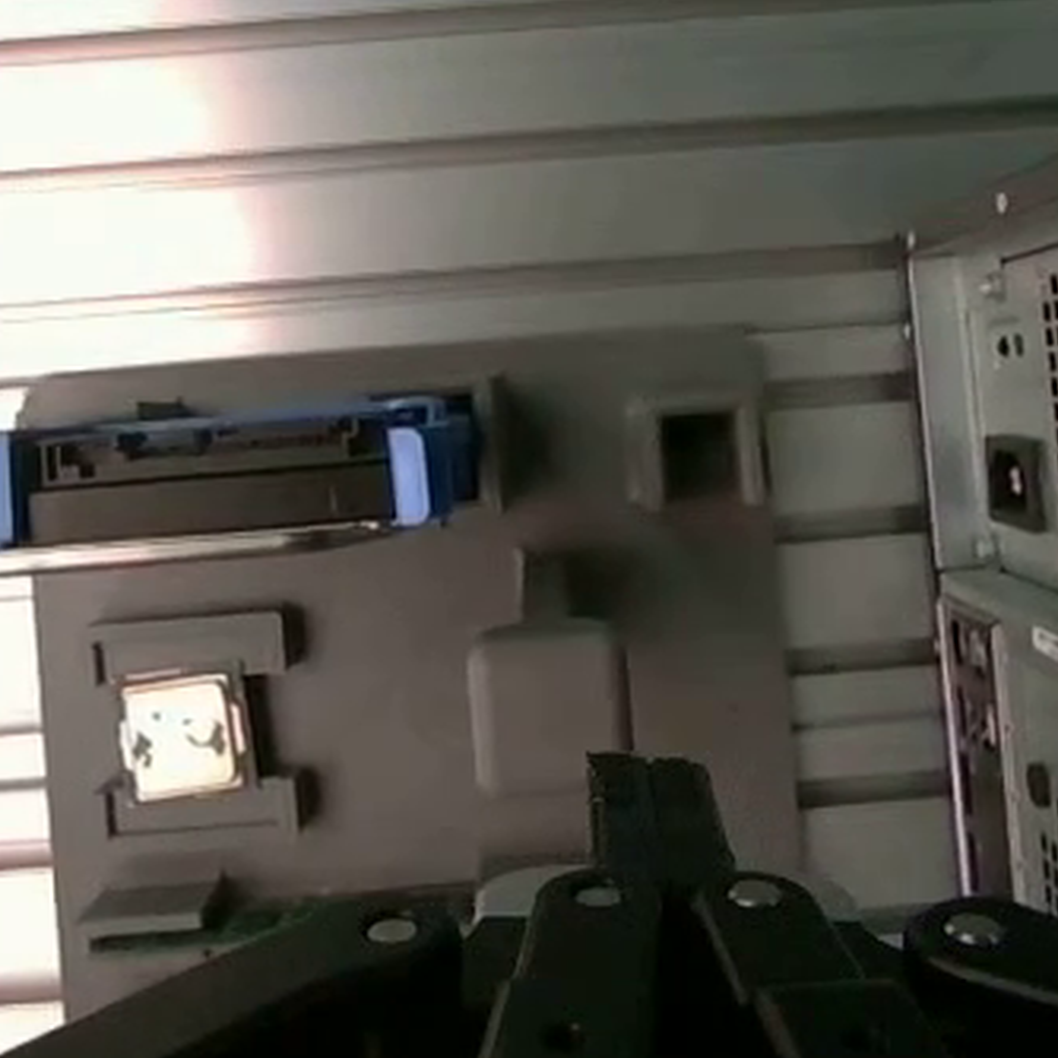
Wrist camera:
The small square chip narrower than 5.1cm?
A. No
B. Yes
B. Yes
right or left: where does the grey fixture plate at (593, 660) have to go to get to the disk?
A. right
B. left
B. left
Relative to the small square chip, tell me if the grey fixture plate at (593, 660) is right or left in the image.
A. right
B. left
A. right
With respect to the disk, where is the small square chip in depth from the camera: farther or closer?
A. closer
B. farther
B. farther
